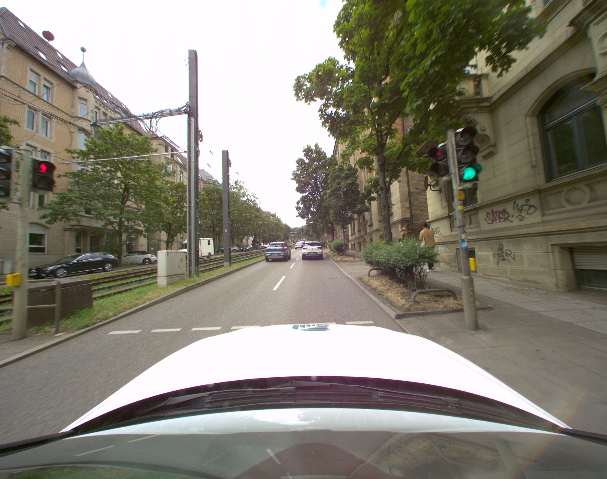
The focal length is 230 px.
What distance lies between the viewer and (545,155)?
5.29 metres

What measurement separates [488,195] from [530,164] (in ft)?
4.57

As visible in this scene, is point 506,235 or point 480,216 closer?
point 506,235

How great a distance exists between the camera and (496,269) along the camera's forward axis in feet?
21.4

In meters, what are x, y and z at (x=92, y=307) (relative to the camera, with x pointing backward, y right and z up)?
(-4.80, -4.56, -1.44)

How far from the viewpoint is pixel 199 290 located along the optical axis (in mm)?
7396

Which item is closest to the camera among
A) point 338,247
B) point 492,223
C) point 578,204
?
point 578,204

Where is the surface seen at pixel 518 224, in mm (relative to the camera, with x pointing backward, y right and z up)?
(-5791, 5361, 335)

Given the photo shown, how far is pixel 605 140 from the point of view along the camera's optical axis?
3873 millimetres

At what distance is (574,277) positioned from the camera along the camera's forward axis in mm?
4872

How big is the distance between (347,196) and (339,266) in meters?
5.39

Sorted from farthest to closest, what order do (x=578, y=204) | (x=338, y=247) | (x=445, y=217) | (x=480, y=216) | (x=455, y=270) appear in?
(x=338, y=247)
(x=445, y=217)
(x=455, y=270)
(x=480, y=216)
(x=578, y=204)

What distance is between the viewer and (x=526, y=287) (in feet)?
17.6

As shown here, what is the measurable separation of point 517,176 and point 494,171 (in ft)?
2.52

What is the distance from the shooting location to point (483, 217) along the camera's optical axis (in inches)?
274

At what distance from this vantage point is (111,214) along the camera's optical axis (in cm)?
1776

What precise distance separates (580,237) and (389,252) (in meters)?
3.53

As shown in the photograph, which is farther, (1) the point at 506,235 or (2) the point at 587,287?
(1) the point at 506,235

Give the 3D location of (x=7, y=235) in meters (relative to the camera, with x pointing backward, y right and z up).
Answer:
(-17.42, -23.04, 0.21)

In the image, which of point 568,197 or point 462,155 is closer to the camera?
point 462,155

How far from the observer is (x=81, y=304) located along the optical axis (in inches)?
182

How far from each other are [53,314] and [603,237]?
1011cm

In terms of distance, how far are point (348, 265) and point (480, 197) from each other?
741cm
